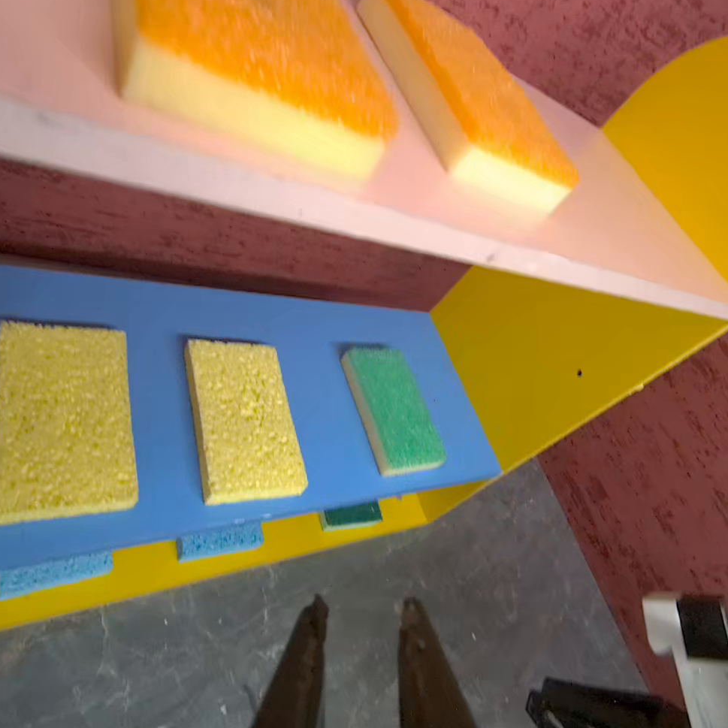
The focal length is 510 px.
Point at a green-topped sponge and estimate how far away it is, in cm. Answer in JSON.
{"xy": [400, 429], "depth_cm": 46.2}
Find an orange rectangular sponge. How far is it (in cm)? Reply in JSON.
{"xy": [240, 47], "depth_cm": 11.8}
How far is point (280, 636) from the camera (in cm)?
46.5
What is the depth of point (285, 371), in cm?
45.2
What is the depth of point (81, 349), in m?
0.344
